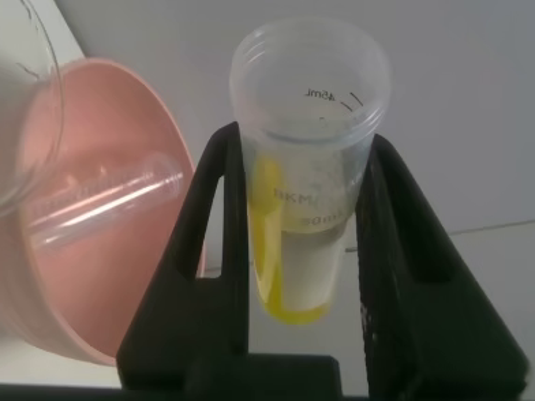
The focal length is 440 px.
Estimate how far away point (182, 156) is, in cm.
28.0
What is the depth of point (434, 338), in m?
0.068
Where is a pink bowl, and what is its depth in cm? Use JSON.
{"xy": [41, 291], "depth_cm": 15.2}
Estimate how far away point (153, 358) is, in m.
0.067
